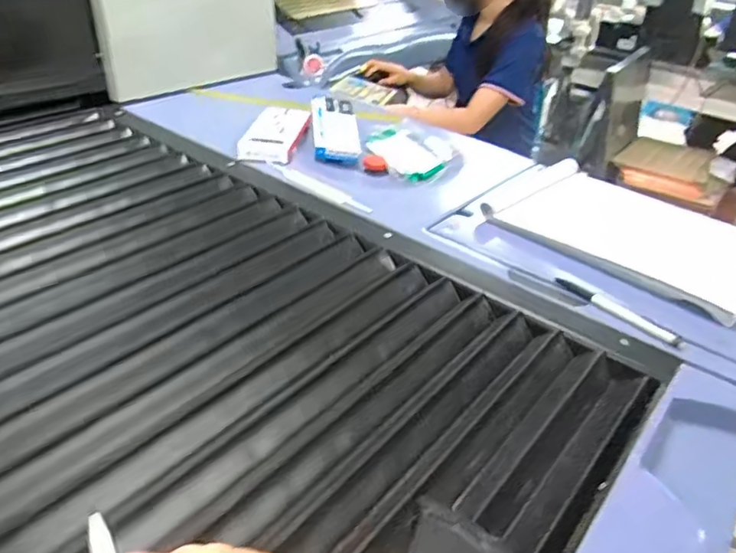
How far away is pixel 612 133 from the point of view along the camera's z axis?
2.09 meters

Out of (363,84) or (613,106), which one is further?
(613,106)

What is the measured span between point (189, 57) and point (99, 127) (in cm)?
22.7

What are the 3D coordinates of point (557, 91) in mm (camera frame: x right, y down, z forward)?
(837, -816, 2617)

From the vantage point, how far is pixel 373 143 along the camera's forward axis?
95.2cm

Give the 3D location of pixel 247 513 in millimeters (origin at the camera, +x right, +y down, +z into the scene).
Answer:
(-82, 162, 405)

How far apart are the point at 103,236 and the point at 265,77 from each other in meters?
0.58

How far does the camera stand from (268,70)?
45.15 inches

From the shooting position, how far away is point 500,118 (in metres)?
1.69

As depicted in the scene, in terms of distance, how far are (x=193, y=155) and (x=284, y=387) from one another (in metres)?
0.47

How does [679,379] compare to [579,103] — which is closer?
[679,379]

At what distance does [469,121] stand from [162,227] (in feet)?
3.40

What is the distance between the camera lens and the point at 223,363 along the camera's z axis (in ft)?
1.67

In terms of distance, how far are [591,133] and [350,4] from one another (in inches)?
39.04

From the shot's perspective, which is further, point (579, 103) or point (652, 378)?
point (579, 103)

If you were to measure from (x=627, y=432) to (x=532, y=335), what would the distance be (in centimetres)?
13.0

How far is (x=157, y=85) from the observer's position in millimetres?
1000

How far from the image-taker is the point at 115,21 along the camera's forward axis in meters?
0.93

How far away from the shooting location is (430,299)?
0.60 metres

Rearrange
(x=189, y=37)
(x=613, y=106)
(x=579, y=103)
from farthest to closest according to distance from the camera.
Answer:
(x=579, y=103)
(x=613, y=106)
(x=189, y=37)

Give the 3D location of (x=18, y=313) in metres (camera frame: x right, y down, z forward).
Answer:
(-0.316, 0.034, 0.535)

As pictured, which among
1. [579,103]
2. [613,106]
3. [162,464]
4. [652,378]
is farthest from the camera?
[579,103]

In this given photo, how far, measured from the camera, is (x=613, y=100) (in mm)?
1986
